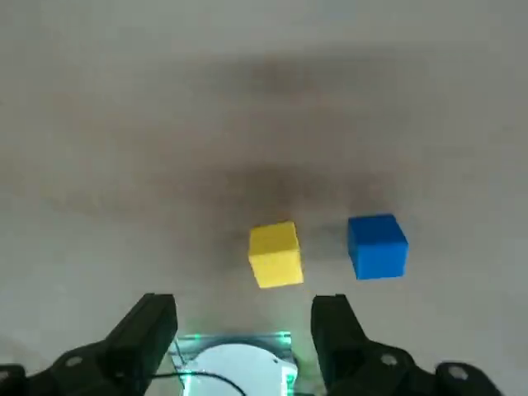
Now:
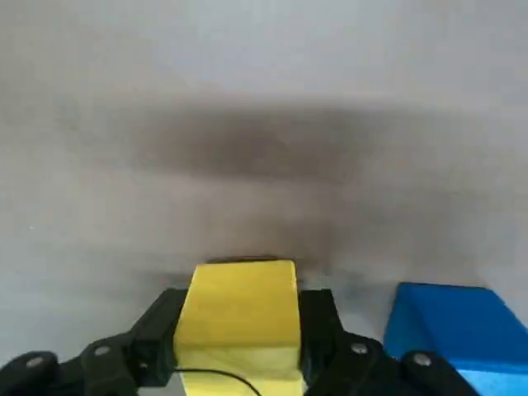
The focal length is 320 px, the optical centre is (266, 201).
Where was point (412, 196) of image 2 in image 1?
[345, 181]
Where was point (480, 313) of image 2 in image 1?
[383, 227]
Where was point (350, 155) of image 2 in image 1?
[314, 169]
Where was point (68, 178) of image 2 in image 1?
[192, 198]
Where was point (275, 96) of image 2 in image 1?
[278, 152]
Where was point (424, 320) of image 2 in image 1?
[357, 233]
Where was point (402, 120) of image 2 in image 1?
[333, 152]
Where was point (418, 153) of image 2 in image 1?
[343, 163]
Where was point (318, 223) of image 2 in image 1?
[306, 199]
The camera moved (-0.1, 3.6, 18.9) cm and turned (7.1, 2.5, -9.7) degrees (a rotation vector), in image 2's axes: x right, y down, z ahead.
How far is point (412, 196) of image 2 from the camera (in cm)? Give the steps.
In image 1: (345, 181)
Lens distortion: small
Corrected for the turn = (345, 181) rotated by (-7.1, -2.5, 9.7) degrees = (329, 233)
Disparity in x = 329 - 412 = -83 px
Pixels from centre = 329 - 266 = 63 px
Depth = (focal length * move right - pixels from centre * move ahead) / disparity = (320 * (-0.1) - 63 * 18.9) / (-83) = (-32 - 1190.7) / (-83) = -1222.7 / (-83) = 14.7 cm
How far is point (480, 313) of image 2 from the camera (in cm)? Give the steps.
In image 1: (383, 227)
Lens distortion: small
Corrected for the turn = (383, 227) rotated by (-7.1, -2.5, 9.7) degrees = (360, 285)
Disparity in x = 360 - 480 = -120 px
Pixels from centre = 360 - 266 = 94 px
Depth = (focal length * move right - pixels from centre * move ahead) / disparity = (320 * (-0.1) - 94 * 18.9) / (-120) = (-32 - 1776.6) / (-120) = -1808.6 / (-120) = 15.1 cm
